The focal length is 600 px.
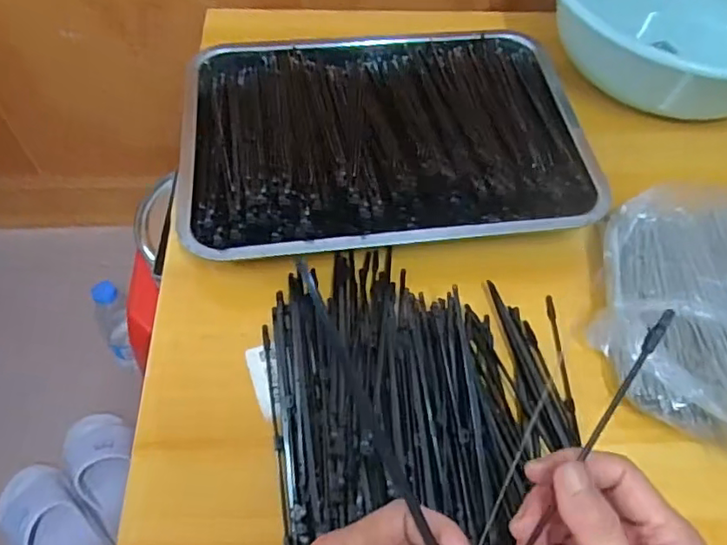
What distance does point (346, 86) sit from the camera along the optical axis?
0.543m

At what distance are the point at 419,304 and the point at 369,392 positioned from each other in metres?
0.078

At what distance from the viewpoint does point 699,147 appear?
0.594 meters

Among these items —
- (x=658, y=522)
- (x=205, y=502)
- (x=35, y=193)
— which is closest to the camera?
(x=658, y=522)

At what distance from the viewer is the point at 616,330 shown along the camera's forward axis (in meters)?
0.431

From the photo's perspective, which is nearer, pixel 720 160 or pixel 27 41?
pixel 720 160

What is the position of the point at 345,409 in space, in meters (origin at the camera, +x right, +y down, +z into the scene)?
(-0.012, 0.092, 0.399)

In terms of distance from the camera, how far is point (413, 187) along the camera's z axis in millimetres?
462

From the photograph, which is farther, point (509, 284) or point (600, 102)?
point (600, 102)

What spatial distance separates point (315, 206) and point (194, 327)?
13.4 cm

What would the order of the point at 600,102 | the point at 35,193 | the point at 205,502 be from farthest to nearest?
1. the point at 35,193
2. the point at 600,102
3. the point at 205,502

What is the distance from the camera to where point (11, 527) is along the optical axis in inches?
30.86

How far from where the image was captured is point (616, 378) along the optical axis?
431mm

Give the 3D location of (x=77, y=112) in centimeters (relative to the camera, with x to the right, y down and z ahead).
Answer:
(-44.7, -25.1, 94.3)

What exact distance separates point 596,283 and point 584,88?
29.3 cm

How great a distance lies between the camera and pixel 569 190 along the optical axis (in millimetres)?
464

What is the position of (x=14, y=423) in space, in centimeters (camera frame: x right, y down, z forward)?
(-62.2, 26.9, 107.6)

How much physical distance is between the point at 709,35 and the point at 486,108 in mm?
304

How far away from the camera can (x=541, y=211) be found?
461 millimetres

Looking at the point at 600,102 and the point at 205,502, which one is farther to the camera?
the point at 600,102

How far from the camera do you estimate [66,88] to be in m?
0.896

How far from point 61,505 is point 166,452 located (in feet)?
1.720

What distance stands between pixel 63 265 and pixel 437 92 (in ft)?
3.158
